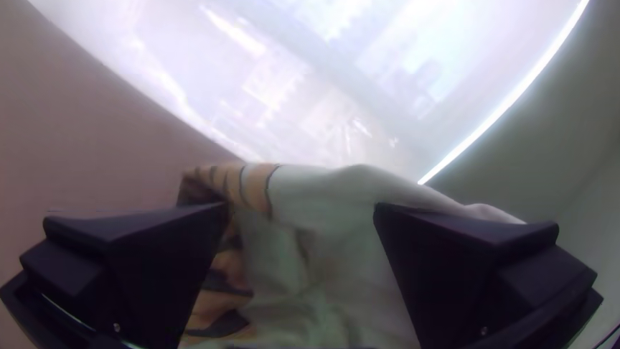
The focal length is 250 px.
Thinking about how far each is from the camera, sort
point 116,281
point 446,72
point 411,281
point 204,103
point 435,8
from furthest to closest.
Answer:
point 204,103 → point 446,72 → point 435,8 → point 411,281 → point 116,281

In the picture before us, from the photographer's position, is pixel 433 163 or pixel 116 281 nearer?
pixel 116 281

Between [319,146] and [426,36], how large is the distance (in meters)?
0.375

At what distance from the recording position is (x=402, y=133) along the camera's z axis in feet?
1.923

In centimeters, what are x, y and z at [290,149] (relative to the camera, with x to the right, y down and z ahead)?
(-4.9, -6.5, 63.3)

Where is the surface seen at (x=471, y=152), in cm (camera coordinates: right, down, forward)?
(45.1, -4.9, 58.3)

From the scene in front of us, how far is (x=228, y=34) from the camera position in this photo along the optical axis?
462 mm

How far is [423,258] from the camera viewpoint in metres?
0.071

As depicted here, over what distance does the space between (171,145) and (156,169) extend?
5.2 cm

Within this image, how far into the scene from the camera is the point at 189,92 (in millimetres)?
549

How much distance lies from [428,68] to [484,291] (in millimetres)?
553

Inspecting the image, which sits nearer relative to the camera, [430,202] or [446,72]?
[430,202]

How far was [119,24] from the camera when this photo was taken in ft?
1.388

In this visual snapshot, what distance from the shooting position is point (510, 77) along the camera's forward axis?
1.468 feet

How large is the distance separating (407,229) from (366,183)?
0.029 metres

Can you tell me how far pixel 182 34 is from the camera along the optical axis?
460 millimetres

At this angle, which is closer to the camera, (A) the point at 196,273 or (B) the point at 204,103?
(A) the point at 196,273

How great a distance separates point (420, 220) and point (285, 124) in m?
0.544

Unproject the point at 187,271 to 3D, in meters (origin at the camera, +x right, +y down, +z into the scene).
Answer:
(-0.042, 0.035, 0.073)

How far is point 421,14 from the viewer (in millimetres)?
398

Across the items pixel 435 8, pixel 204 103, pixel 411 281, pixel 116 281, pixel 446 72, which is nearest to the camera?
pixel 116 281

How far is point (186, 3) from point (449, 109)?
0.688 metres

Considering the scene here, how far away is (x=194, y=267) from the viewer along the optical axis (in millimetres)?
79
